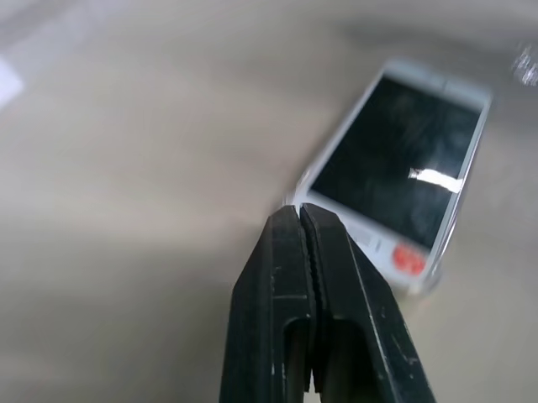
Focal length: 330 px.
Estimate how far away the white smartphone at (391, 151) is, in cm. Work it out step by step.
Physical size: about 6.3 cm
Edges: (346, 117), (460, 202)
Size in pixels = sqrt((460 - 346)^2 + (202 - 117)^2) = 142 px
Distance from the camera = focal length * physical size / size in pixels = 330 * 6.3 / 142 = 14.6 cm
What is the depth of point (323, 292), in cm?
6.0
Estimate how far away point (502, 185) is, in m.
0.145
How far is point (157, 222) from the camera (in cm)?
12.2
